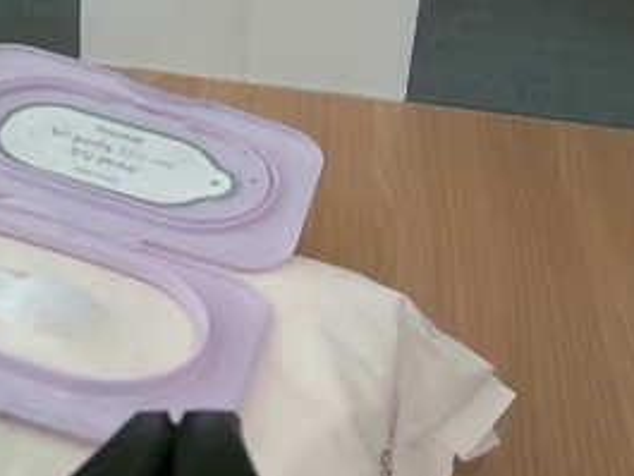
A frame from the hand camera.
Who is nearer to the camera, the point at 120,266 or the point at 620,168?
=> point at 120,266
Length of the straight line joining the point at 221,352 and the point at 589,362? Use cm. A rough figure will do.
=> 16
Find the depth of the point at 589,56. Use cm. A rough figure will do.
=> 42
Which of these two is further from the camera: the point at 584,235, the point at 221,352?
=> point at 584,235
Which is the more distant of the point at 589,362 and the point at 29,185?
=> point at 589,362
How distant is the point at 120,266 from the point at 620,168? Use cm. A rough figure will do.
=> 27
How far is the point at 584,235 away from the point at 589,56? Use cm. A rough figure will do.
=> 10
